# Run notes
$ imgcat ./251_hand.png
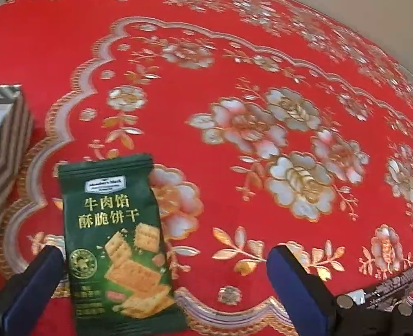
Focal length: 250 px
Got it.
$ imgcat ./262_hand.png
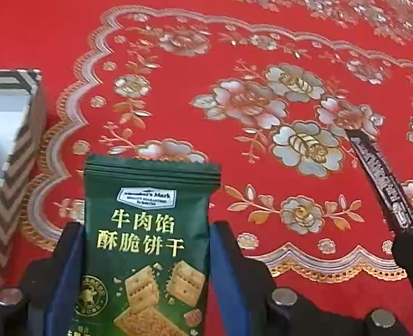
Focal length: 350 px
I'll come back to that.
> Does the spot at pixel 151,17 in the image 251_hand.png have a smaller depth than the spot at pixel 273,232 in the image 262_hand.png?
no
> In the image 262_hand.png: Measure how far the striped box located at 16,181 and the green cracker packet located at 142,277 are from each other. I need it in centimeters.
9.4 cm
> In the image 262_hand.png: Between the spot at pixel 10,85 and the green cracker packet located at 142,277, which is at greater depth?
the spot at pixel 10,85
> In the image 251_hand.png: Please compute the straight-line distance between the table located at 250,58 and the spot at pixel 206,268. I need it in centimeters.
20.4 cm
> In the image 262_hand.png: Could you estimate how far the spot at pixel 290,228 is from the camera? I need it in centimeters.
20.1 cm
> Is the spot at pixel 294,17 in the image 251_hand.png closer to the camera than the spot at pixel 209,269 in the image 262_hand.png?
no
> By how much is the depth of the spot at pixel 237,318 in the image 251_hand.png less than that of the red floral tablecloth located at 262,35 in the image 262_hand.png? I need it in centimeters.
22.5 cm
